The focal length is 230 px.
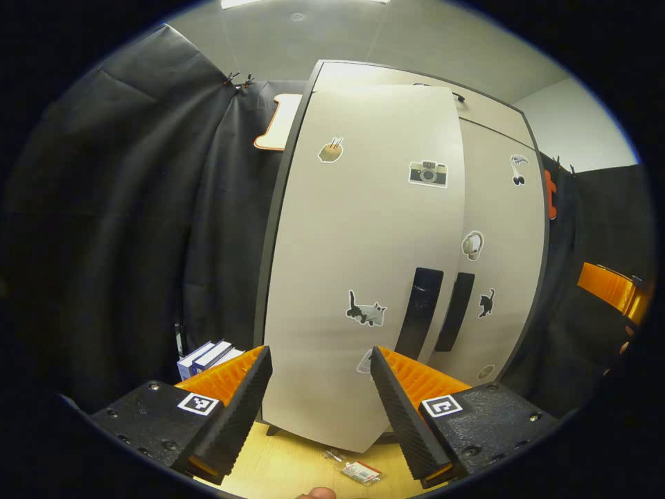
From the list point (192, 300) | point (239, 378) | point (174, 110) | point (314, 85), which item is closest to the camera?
point (239, 378)

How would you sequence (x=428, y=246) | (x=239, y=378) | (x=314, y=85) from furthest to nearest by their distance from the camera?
1. (x=314, y=85)
2. (x=428, y=246)
3. (x=239, y=378)

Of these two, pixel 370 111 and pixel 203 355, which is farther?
pixel 203 355

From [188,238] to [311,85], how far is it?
648mm

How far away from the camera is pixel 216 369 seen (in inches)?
3.83

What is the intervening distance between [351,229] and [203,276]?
2.037 feet

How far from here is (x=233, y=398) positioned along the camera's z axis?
73 mm

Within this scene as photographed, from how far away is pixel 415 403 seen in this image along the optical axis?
7.3 cm

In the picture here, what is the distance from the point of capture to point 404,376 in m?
0.102

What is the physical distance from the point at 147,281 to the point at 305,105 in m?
0.656

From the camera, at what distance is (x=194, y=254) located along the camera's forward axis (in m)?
0.663

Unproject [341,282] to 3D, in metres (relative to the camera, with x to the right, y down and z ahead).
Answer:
(0.013, 0.050, 0.294)

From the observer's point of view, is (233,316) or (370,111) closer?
(370,111)

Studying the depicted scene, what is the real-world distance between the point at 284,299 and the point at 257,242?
465 mm

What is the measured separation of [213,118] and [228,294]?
0.779 meters

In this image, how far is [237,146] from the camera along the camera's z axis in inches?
27.56

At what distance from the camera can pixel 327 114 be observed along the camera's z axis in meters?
0.312

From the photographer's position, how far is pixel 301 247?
0.998 ft

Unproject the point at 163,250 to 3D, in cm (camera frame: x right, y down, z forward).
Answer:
(-51.9, 0.2, 53.9)

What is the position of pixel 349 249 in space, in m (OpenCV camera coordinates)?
(0.023, -0.001, 0.296)

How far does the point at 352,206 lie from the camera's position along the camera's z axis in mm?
299

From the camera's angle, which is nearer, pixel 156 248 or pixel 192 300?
pixel 156 248

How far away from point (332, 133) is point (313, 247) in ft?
0.684
